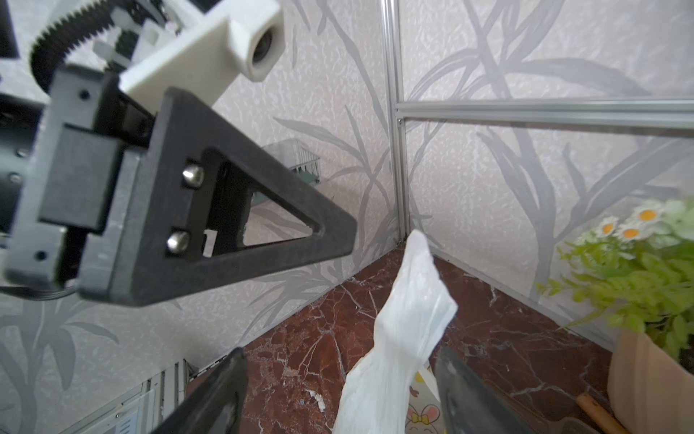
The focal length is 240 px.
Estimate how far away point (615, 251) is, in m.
0.292
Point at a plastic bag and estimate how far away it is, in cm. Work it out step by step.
Position in the image: (420, 308)
Edges: (374, 331), (429, 355)
Size in the image = √((429 − 374)² + (355 − 331)²) = 60 px
True size ≈ 3.7 cm
Depth = focal length × true size ÷ size in the image = 240 × 3.7 ÷ 60 = 14.8 cm
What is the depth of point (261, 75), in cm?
13.0
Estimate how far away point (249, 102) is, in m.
0.500
